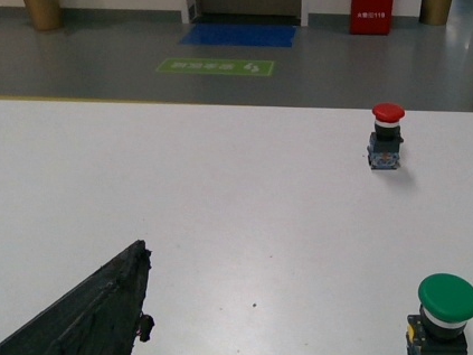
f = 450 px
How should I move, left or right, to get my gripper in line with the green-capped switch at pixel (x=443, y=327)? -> right
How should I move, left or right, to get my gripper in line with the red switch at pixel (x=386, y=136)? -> right
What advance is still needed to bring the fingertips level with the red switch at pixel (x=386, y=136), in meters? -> 0.386 m
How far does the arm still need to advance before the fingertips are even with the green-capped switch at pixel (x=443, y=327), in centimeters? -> 10.5 cm
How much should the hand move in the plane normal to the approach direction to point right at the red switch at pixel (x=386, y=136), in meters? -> 0.101 m right, 0.171 m down
